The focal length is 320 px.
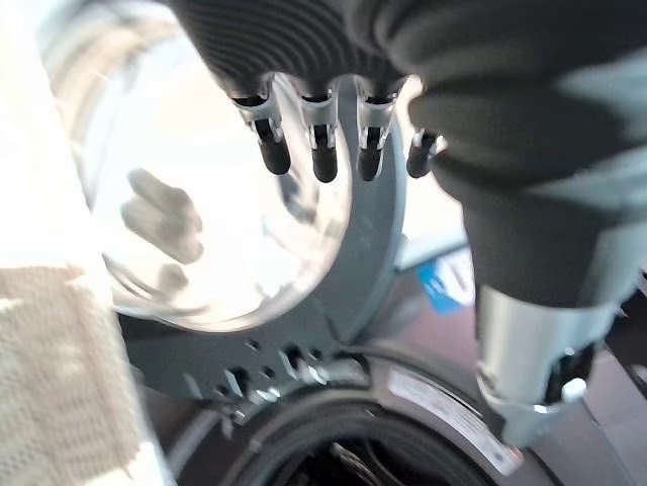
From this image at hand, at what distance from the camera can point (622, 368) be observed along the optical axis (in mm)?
253

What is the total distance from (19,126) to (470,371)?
0.415 metres

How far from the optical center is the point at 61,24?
0.771ft

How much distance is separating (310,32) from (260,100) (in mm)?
42

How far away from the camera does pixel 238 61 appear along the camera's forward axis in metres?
0.080

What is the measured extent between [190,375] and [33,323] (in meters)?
0.150

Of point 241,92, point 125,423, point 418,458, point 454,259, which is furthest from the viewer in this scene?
point 454,259

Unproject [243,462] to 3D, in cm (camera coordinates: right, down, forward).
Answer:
(-9.5, 21.3, 33.3)

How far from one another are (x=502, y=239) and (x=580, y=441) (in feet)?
0.977

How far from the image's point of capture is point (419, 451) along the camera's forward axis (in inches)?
11.50

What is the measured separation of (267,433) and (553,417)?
1.055ft

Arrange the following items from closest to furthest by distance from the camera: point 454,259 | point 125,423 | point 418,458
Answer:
point 125,423 < point 418,458 < point 454,259

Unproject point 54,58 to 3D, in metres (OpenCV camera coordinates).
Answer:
(-0.222, -0.161, 0.244)

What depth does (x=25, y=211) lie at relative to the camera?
22.0cm

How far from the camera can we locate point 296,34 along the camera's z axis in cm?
6.9

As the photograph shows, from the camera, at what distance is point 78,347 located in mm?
224

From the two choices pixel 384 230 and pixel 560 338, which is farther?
pixel 384 230

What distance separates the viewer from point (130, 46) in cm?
26.0

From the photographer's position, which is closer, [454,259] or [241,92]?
[241,92]

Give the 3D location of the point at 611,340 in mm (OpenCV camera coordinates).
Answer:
(233, 66, 262)

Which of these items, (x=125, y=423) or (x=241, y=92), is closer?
(x=241, y=92)

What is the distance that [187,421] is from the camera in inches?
13.71

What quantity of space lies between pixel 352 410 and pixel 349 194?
8.57 inches
